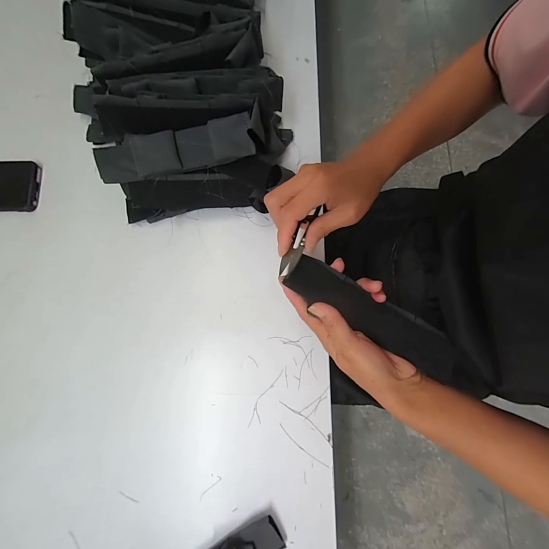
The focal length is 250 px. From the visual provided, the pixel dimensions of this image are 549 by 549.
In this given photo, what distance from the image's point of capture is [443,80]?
0.27 m

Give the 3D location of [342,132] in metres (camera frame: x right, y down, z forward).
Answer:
(0.345, -0.725, 1.299)

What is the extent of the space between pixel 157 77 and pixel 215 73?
2.63 inches

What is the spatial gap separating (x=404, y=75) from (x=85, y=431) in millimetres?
1795

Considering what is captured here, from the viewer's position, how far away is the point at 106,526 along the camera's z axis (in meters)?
0.30

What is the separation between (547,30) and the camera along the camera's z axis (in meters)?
0.20

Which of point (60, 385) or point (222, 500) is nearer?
point (222, 500)

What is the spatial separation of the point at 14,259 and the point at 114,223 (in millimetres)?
151

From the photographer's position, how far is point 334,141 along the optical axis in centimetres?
130.5

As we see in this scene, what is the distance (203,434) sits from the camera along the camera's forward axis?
326 mm

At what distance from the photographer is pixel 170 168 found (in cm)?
32.1

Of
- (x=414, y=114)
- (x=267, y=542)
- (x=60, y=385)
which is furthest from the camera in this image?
(x=60, y=385)

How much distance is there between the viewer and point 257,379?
33.8 centimetres

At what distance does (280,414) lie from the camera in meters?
0.33

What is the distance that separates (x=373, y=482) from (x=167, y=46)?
1.44 meters

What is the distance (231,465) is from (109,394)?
0.607 ft

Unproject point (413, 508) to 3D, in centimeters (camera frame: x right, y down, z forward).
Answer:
(58.0, 97.9, 106.3)

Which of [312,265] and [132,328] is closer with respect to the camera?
[312,265]

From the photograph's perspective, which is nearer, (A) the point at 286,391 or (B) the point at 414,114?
(B) the point at 414,114

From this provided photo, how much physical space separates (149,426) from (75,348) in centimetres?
14.8

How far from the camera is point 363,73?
1.32m

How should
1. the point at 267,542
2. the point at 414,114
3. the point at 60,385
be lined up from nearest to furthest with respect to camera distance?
the point at 414,114, the point at 267,542, the point at 60,385

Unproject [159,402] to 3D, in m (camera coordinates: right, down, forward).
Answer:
(-0.150, 0.167, 0.334)
